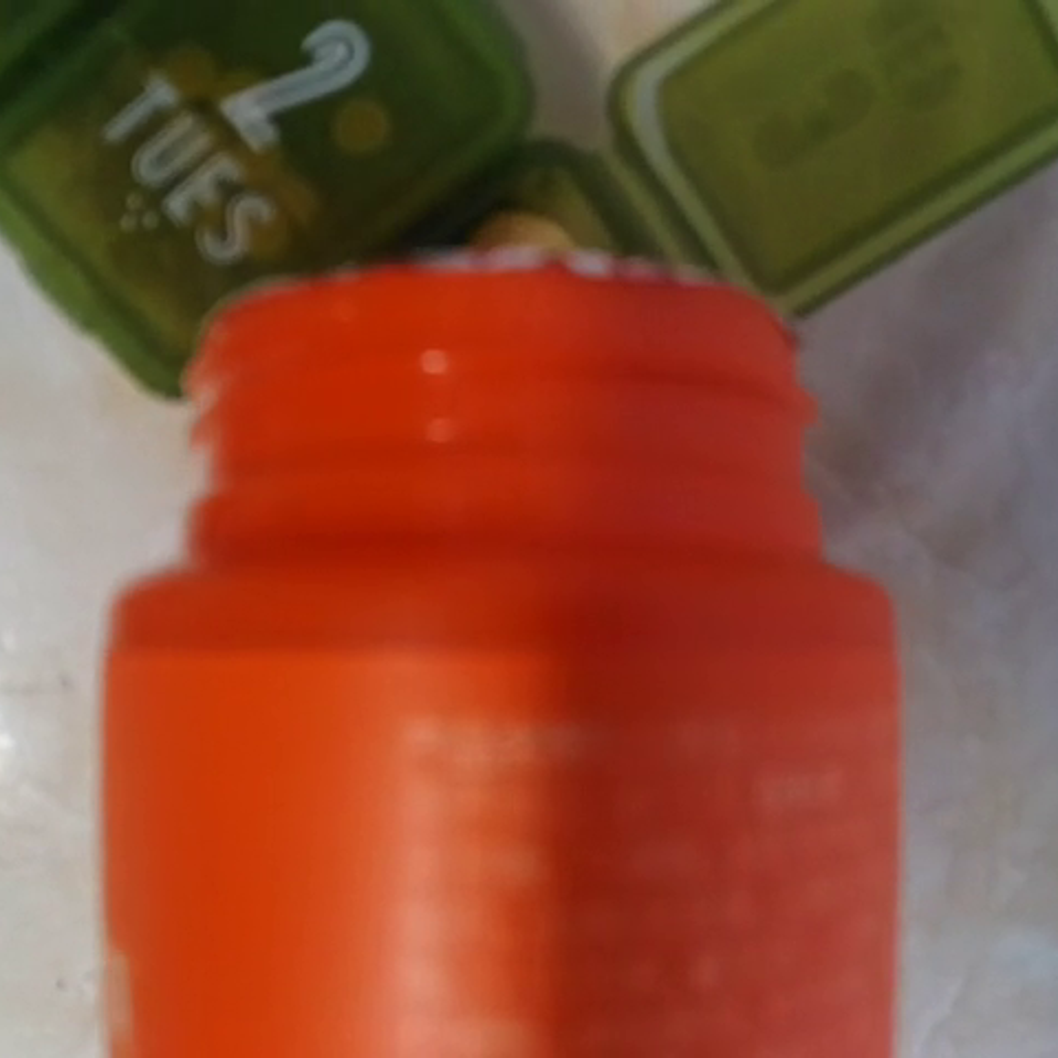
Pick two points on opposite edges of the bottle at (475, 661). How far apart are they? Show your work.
Real size: about 4.6 cm
Edges: (109, 661), (895, 661)
Apparent size = 895 - 109 = 786 px
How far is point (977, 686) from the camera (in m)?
0.15
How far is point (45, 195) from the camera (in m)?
0.08
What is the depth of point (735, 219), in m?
0.10
